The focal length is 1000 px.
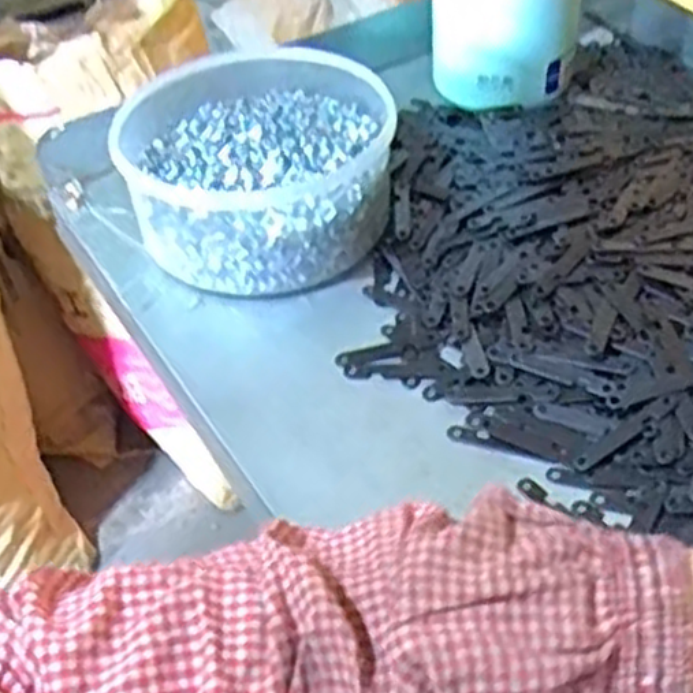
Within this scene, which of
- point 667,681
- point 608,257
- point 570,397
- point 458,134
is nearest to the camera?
point 667,681

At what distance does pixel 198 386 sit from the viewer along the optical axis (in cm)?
50.9

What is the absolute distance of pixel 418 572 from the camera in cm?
30.2

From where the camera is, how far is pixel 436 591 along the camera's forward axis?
29.6 centimetres

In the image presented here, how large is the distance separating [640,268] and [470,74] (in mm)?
206

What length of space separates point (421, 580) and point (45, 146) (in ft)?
1.39

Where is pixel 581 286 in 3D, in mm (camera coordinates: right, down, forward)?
(116, -29, 494)

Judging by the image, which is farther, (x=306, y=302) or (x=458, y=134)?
(x=458, y=134)

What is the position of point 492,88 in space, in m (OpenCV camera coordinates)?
(0.092, -0.161, 0.638)

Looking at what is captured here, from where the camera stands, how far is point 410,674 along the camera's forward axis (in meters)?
0.28

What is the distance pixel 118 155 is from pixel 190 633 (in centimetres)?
30.9

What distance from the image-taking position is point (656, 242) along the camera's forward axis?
0.51 meters

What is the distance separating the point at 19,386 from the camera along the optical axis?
135.6 cm

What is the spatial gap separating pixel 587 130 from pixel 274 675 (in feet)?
1.35

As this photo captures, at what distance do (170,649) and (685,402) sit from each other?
248 millimetres

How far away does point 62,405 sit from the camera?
5.244 feet

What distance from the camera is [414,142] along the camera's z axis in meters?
0.63

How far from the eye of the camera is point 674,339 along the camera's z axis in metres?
0.46

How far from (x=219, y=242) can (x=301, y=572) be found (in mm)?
246

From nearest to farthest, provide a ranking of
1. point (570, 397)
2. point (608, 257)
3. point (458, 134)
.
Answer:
1. point (570, 397)
2. point (608, 257)
3. point (458, 134)

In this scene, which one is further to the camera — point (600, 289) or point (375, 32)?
point (375, 32)

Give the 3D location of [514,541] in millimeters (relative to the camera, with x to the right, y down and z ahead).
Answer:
(53, 62, 314)

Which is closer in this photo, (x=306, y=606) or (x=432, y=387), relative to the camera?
(x=306, y=606)
